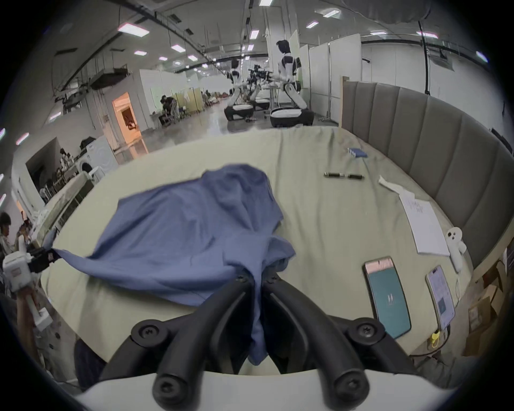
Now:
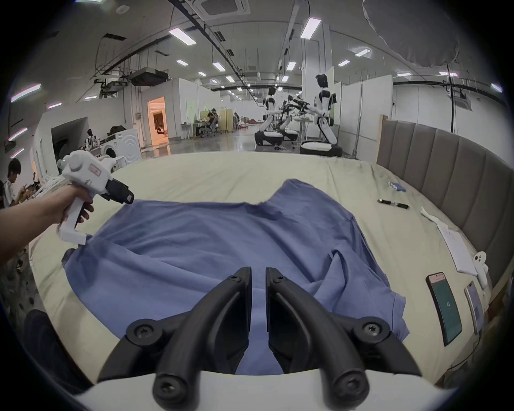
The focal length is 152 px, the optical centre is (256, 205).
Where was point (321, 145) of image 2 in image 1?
[290, 111]
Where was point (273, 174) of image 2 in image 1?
[221, 163]
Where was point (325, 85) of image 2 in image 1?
[287, 51]
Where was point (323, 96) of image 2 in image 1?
[286, 62]
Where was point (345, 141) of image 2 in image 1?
[318, 103]
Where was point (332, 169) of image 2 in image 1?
[285, 143]
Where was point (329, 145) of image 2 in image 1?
[299, 110]
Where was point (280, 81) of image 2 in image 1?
[246, 50]
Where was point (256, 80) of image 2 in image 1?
[221, 53]
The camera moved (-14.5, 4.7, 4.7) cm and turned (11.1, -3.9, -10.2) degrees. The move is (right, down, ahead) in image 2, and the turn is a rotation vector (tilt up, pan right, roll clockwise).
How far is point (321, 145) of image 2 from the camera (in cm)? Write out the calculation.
Same point in image 1: (290, 111)
Lens distortion: too large to triangulate
Depth by eye ~ 220.7 cm
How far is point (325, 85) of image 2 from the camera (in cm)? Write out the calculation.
Same point in image 1: (287, 51)
Lens distortion: too large to triangulate
Depth by eye ~ 177.2 cm
